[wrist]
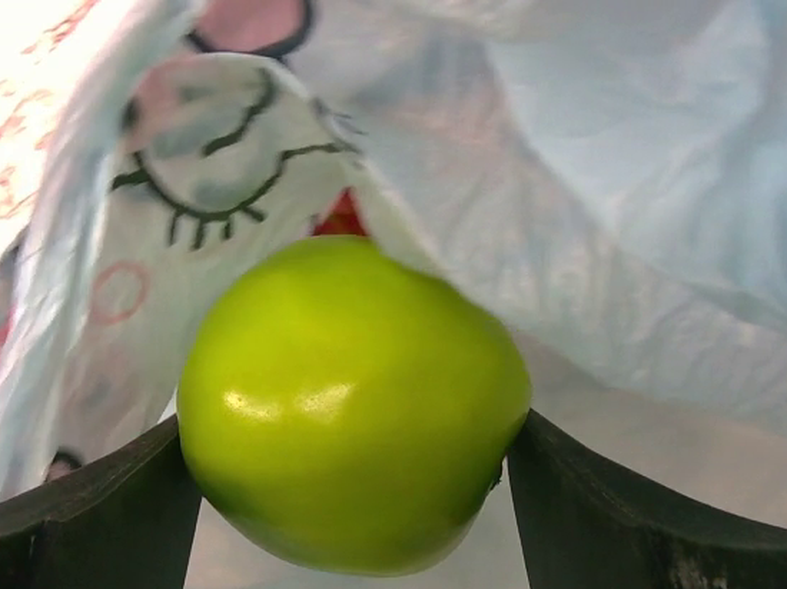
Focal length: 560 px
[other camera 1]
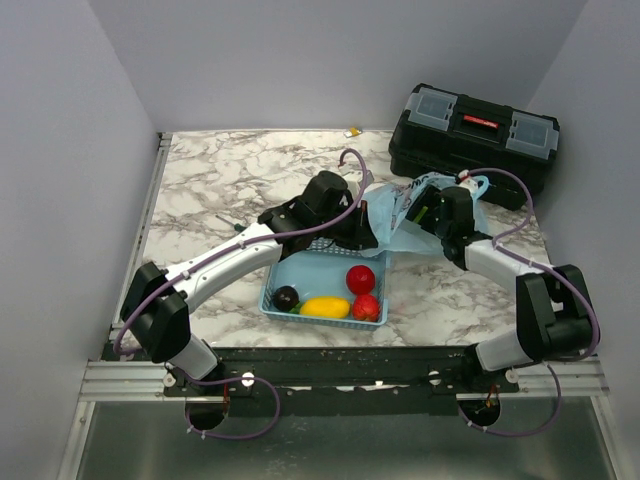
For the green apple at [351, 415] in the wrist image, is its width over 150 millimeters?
no
